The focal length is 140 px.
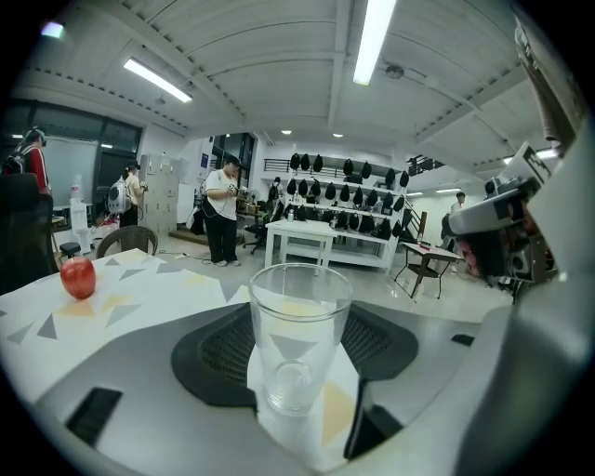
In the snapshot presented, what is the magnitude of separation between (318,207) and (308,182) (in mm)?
453

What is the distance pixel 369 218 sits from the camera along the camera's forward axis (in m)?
2.140

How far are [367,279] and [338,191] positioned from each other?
1574 mm

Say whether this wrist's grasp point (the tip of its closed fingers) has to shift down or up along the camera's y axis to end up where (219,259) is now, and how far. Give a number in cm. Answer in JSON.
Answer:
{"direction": "down", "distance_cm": 31.6}

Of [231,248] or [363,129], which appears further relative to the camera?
[363,129]

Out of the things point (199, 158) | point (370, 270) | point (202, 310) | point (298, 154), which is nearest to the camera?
point (202, 310)

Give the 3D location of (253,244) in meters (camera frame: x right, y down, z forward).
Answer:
(-0.858, 0.192, 2.762)

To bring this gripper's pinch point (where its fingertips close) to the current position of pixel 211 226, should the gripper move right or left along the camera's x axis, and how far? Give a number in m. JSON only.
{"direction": "left", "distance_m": 1.106}

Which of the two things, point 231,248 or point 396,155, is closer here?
point 231,248

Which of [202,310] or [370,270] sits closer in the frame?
[202,310]

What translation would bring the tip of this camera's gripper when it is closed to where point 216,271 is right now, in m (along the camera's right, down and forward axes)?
(-1.085, 0.442, 1.611)

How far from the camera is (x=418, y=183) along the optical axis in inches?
180.95

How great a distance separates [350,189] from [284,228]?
5.401ft

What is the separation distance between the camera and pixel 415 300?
4.660 ft

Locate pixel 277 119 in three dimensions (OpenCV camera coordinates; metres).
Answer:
(-0.397, -2.506, 2.534)

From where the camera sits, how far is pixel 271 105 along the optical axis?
2.163 metres

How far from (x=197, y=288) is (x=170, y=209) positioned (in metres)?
3.735

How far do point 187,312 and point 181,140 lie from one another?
15.689ft

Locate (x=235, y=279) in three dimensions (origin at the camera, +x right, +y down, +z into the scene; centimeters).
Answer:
(-74.9, 56.0, 162.7)

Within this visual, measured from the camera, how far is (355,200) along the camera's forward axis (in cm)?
209.8

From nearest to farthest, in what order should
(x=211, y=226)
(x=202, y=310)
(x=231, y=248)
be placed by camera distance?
(x=202, y=310) → (x=211, y=226) → (x=231, y=248)

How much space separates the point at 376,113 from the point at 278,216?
8.799 feet

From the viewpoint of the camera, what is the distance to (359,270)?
2.381 m

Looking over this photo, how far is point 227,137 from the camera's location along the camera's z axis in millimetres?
4812

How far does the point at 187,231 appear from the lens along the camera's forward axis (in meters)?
2.894

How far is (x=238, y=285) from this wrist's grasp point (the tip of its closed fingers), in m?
0.223

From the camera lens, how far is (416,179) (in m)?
4.723
